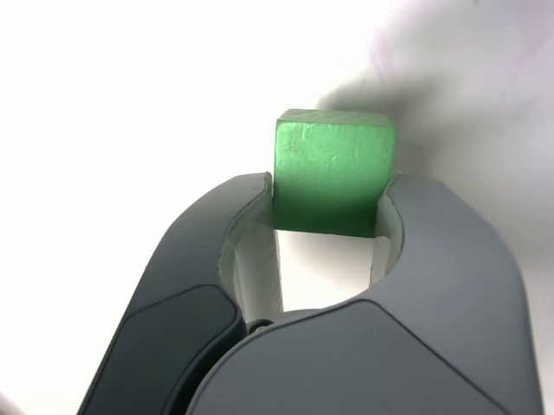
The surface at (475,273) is 127 mm above the table.
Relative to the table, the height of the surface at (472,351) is 146 mm.
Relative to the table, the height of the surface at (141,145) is 0 mm.
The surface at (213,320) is 143 mm above the table.
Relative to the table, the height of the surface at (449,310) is 138 mm.
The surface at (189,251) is 124 mm above the table.
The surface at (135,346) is 151 mm above the table.
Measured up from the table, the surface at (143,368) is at 154 mm.
